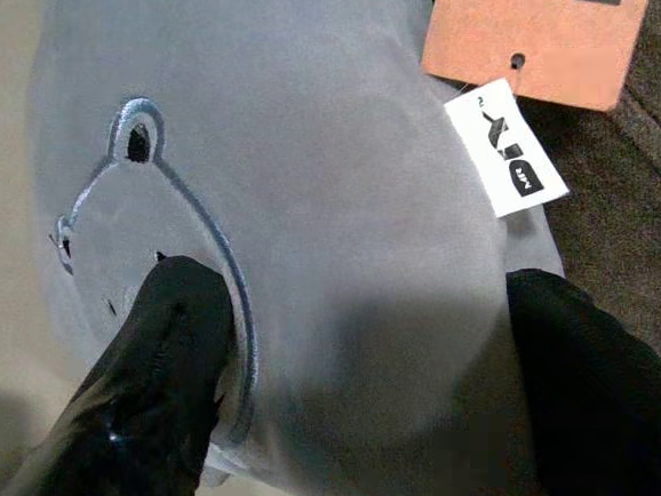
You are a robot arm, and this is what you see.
**How far is the point at x=74, y=260 from where the picture was taken in metres? Just the number.**
0.126

**What is the direct line distance between the point at x=230, y=302 and the orange tag at x=530, y=25 in metres? Just the number.**
0.079

**Straight-line distance, the white label at x=507, y=146 to the point at x=246, y=434 in metres? Just the number.**
0.077

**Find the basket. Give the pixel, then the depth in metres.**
not in view

**depth of the point at x=165, y=239
Report lengths in metres. Just the number.**
0.099

